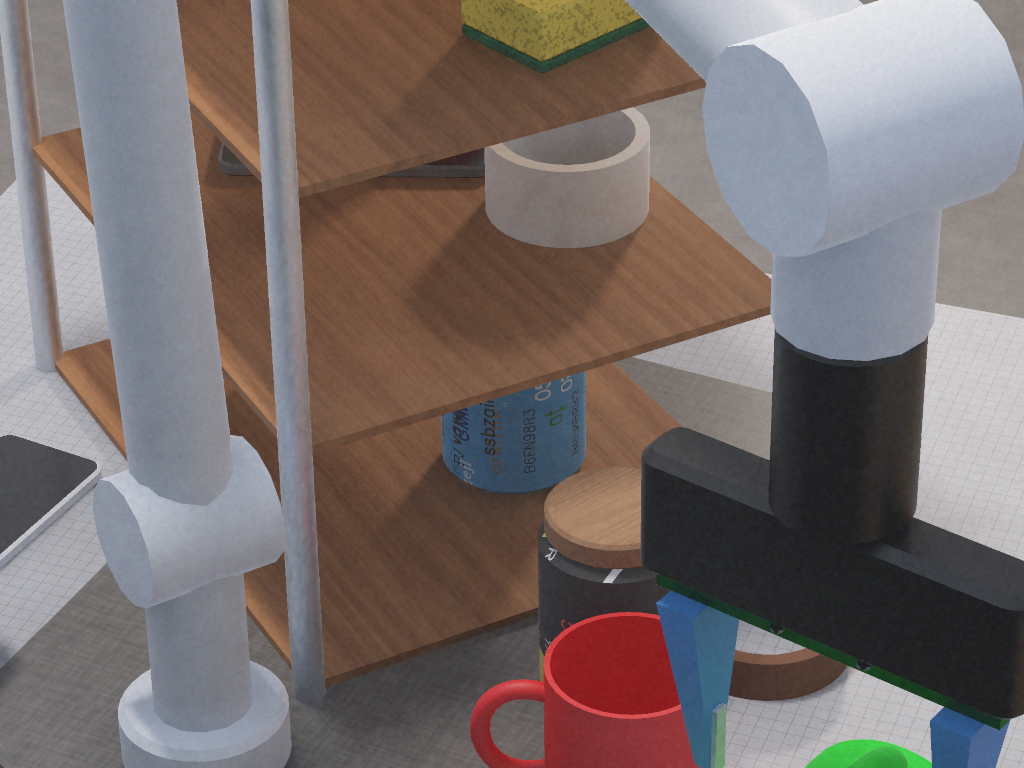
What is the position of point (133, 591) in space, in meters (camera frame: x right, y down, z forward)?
(-0.184, 0.101, 1.606)

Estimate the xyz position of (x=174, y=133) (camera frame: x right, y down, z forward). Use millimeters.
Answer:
(-153, -114, 1501)

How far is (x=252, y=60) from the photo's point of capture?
66.32 inches

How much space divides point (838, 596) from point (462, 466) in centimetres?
81.0

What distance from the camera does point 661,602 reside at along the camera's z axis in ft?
3.690

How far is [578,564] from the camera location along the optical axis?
166.1 cm

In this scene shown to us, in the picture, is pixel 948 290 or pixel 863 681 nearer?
pixel 863 681

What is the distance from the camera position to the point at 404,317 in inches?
69.14

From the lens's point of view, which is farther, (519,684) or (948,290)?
(948,290)

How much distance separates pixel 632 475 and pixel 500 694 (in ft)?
0.489

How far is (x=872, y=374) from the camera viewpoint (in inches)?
40.04

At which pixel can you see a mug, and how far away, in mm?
[603, 680], 1666 mm

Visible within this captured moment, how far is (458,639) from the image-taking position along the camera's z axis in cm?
177.0

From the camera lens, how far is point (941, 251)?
11.267 feet

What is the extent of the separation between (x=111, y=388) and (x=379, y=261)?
24.7 cm

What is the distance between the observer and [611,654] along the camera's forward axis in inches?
65.27

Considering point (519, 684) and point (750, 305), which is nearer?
point (519, 684)

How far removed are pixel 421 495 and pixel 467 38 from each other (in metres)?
0.299
